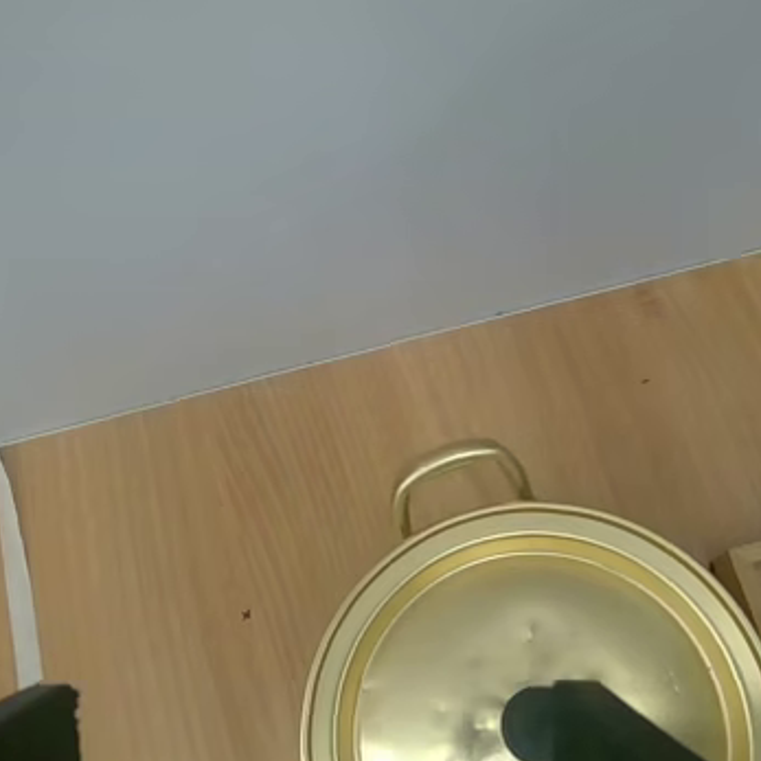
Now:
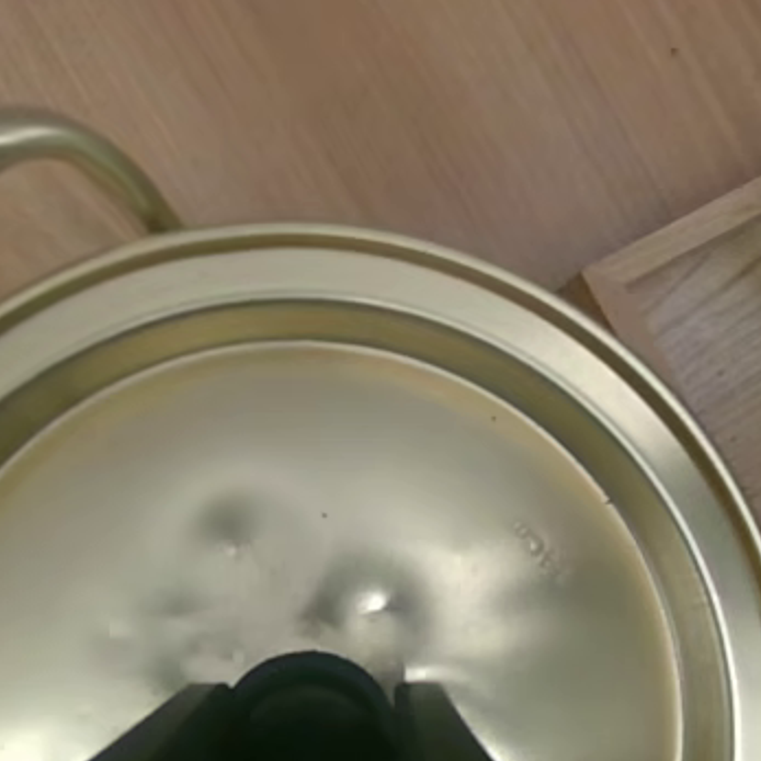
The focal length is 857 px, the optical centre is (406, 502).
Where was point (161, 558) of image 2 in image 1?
[491, 630]
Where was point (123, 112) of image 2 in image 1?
[500, 422]
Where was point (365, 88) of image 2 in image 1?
[629, 431]
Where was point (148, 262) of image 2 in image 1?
[516, 506]
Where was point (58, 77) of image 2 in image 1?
[472, 400]
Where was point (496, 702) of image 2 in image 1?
hidden
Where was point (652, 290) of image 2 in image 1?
out of view
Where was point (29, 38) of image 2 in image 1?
[463, 379]
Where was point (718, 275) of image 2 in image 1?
out of view
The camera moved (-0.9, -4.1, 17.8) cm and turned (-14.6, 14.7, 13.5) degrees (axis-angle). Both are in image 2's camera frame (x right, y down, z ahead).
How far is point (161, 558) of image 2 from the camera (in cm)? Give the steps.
Same point in image 1: (491, 630)
Lens distortion: small
With the camera's turn undone = (491, 630) rotated by (14.6, -14.7, -13.5) degrees = (272, 414)
Shift in y = 414 − 558 = -144 px
Pixels from centre = 414 − 502 = -88 px
Depth = (focal length × move down − pixels from centre × move ahead) / shift = (857 × (-4.1) − (-88) × 17.8) / (-144) = (-3513.7 − (-1566.4)) / (-144) = -1947.3 / (-144) = 13.5 cm
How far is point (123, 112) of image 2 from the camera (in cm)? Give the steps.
Same point in image 1: (500, 422)
Lens distortion: small
With the camera's turn undone = (500, 422) rotated by (14.6, -14.7, -13.5) degrees = (229, 196)
Shift in x = 229 − 123 = 106 px
Pixels from centre = 229 − 406 = -177 px
Depth = (focal length × move right − pixels from centre × move ahead) / shift = (857 × (-0.9) − (-177) × 17.8) / 106 = (-771.3 − (-3150.6)) / 106 = 2379.3 / 106 = 22.4 cm
